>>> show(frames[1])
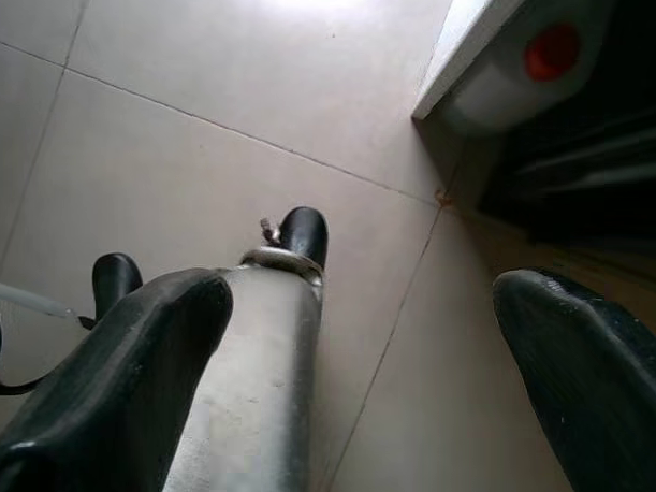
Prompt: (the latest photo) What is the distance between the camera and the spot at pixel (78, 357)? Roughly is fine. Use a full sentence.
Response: The spot at pixel (78, 357) lies at roughly 63 millimetres from the camera.

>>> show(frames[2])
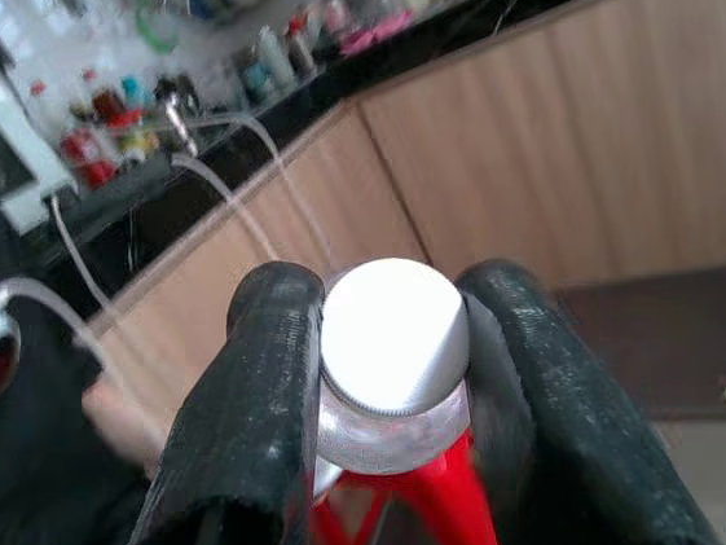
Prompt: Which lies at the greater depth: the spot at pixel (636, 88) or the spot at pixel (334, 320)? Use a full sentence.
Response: Given the spot at pixel (636, 88) and the spot at pixel (334, 320), the farther one from the lens is the spot at pixel (636, 88).

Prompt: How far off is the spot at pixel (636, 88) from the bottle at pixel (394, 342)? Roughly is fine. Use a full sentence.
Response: The actual distance between the bottle at pixel (394, 342) and the spot at pixel (636, 88) is close to 1150 millimetres.

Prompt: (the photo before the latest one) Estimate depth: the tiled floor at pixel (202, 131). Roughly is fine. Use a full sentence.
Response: The range from the camera to the tiled floor at pixel (202, 131) is 655 millimetres.

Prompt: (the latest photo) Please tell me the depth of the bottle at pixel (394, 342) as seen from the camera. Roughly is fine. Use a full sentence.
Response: Along the camera's viewing axis, the bottle at pixel (394, 342) is 89 millimetres out.

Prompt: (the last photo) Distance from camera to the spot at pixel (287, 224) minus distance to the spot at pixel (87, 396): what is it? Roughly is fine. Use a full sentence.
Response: Behind the spot at pixel (87, 396), at a greater camera distance, sits the spot at pixel (287, 224), by 474 millimetres.

